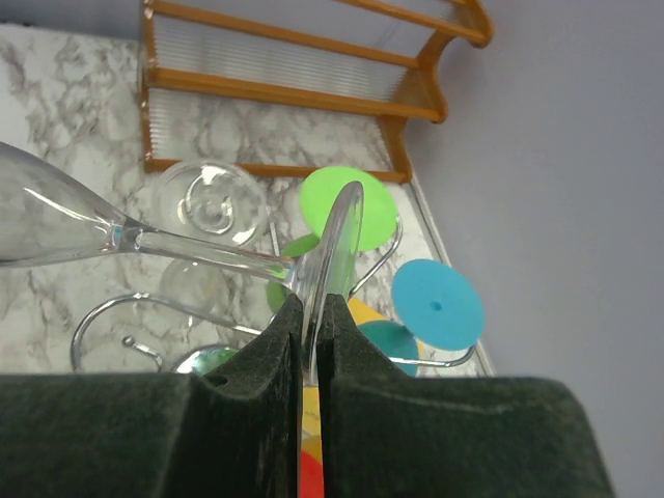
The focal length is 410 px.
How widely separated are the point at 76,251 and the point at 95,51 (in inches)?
27.21

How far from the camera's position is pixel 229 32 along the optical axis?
0.651 meters

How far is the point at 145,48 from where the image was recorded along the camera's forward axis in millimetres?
503

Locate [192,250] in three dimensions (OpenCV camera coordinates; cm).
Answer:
(-5.2, 0.0, 15.0)

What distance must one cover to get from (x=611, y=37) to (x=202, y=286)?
63.7 centimetres

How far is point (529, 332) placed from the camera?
2.207 feet

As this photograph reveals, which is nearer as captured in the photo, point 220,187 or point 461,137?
point 220,187

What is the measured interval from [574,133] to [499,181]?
0.140 metres

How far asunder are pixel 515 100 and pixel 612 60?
14.6 centimetres

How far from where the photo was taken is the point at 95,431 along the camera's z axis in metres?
0.031

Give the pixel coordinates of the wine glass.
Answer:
[62,222]

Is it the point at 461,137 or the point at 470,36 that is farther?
the point at 461,137

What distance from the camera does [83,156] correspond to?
586 millimetres

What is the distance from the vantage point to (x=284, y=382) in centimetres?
7.2

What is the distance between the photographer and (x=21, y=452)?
30 millimetres

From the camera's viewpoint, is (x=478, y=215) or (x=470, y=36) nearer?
(x=470, y=36)

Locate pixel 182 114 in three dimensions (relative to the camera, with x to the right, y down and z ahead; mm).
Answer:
(-257, -231, 688)

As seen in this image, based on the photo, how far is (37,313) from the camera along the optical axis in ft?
1.571
